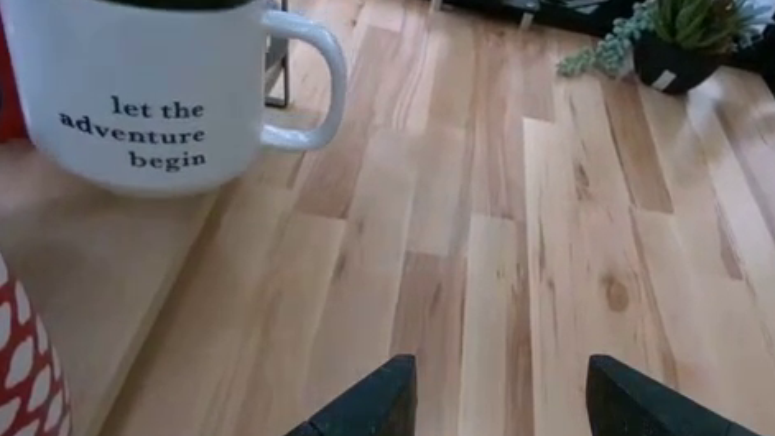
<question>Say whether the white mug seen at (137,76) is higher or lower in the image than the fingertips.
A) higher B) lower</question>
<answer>A)</answer>
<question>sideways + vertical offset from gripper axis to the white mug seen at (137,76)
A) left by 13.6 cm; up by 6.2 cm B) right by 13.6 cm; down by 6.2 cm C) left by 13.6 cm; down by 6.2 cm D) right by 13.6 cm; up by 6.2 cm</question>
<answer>A)</answer>
